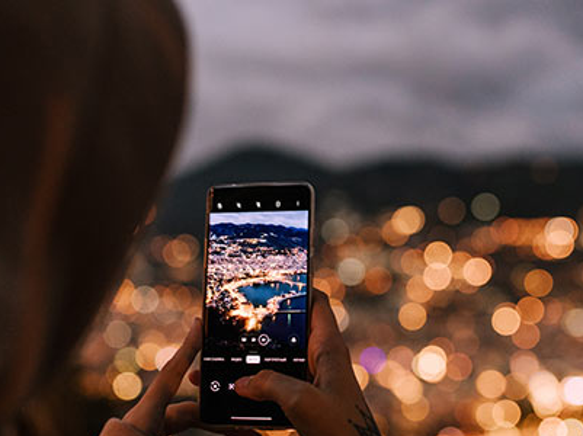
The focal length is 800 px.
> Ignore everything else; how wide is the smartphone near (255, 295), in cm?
6.9 centimetres
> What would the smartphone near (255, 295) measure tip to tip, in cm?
15.8 centimetres
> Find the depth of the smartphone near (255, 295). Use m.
0.527 metres
